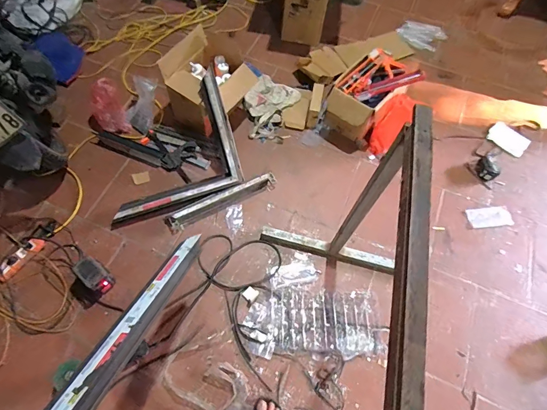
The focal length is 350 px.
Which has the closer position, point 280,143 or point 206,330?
point 206,330

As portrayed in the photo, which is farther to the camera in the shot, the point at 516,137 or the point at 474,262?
the point at 516,137

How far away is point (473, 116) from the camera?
187.2cm

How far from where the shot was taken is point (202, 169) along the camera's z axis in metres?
1.63

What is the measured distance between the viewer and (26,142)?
114.8 cm

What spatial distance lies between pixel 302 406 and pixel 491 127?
162.3 cm

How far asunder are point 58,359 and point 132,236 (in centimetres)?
50.0

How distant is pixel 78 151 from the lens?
5.311 ft

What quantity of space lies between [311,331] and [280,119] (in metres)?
1.00

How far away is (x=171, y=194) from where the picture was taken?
1.50 meters

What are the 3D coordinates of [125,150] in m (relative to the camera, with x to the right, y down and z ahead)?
(-0.710, -0.263, 1.665)

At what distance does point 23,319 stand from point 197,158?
913 millimetres

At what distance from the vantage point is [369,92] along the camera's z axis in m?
1.62

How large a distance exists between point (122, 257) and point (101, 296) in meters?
0.17

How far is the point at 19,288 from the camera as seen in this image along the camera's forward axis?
1.29 metres

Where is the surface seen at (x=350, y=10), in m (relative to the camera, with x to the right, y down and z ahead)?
(0.480, -1.213, 2.190)

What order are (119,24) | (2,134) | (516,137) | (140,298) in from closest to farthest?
(140,298)
(2,134)
(516,137)
(119,24)

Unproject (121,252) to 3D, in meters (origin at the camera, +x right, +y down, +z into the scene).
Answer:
(-0.622, 0.192, 1.422)

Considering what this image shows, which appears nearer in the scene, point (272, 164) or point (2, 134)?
point (2, 134)

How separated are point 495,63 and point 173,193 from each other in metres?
1.91

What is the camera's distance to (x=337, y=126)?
1734 millimetres

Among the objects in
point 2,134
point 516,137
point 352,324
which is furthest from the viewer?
point 516,137

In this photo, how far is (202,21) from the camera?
2.15 meters
